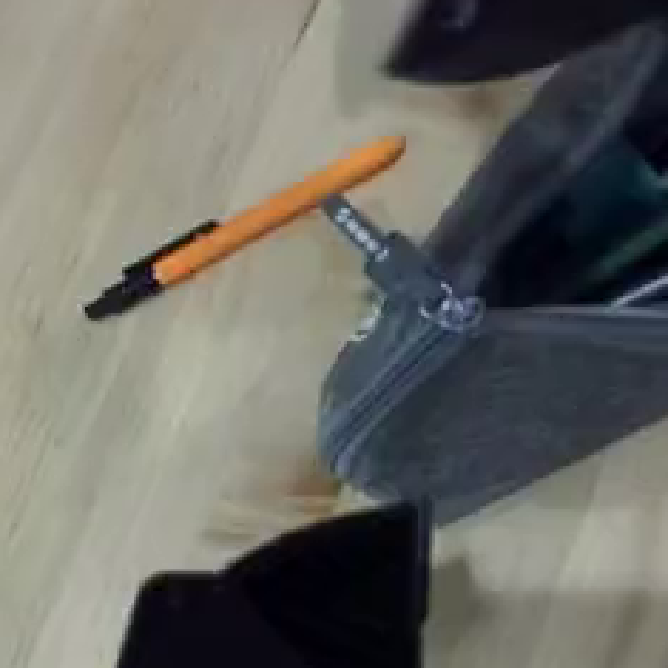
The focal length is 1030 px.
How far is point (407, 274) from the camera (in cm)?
32.3
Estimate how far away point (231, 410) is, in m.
0.416
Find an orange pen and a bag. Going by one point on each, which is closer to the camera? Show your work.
Orange pen: pixel (217, 240), depth ~ 42.0 cm
Bag: pixel (527, 353), depth ~ 33.4 cm
Comparison: 33.4 < 42.0
Closer to the camera: bag
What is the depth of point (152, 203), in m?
0.436
